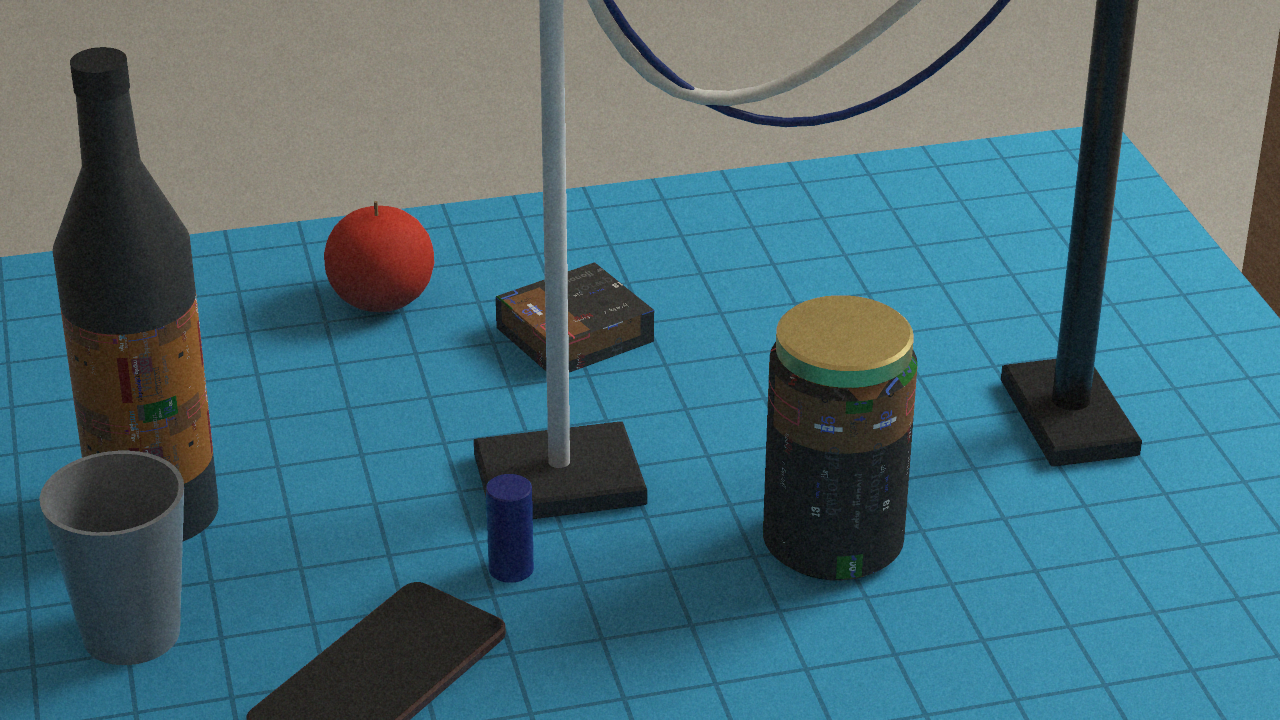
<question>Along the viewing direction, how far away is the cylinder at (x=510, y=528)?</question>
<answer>1.47 meters</answer>
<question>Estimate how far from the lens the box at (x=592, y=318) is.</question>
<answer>1.68 meters</answer>
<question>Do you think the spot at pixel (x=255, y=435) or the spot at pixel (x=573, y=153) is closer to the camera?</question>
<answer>the spot at pixel (x=255, y=435)</answer>
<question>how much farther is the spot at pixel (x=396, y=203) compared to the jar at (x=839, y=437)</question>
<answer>2.29 meters</answer>
